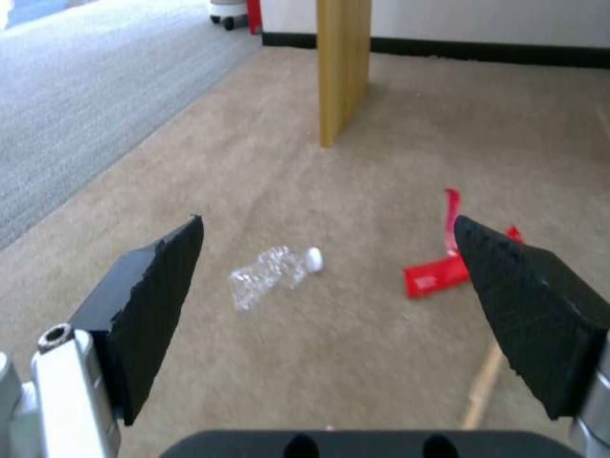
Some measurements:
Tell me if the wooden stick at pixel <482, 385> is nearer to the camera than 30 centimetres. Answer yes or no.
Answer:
No.
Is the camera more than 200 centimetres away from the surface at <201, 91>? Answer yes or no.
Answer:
No.
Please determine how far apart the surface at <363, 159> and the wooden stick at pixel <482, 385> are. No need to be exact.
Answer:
48 centimetres.
